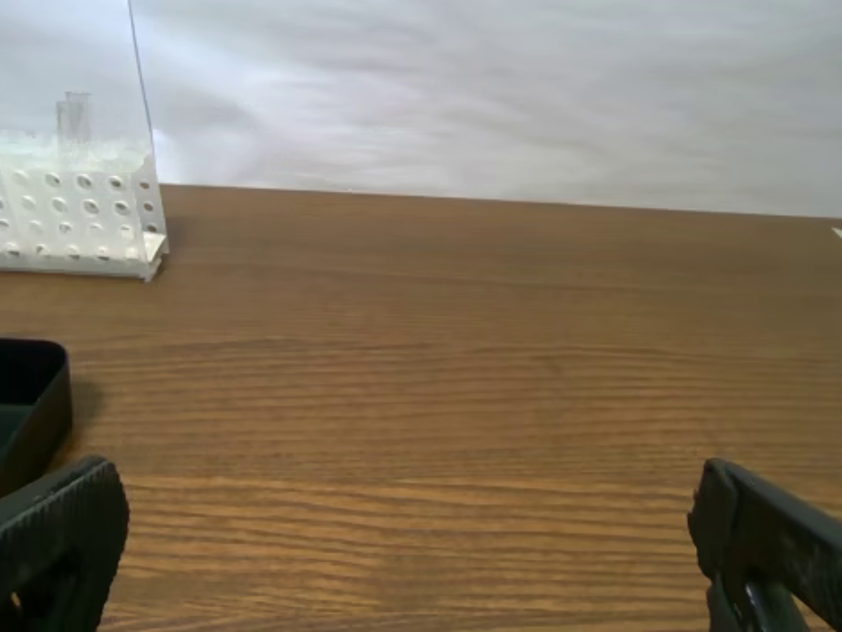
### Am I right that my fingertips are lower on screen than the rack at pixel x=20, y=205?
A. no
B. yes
B

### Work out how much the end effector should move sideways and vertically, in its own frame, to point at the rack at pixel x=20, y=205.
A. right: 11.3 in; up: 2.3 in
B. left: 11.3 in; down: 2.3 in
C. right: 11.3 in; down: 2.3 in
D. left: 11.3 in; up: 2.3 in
B

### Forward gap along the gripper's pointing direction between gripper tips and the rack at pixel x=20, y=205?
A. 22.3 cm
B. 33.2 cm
B

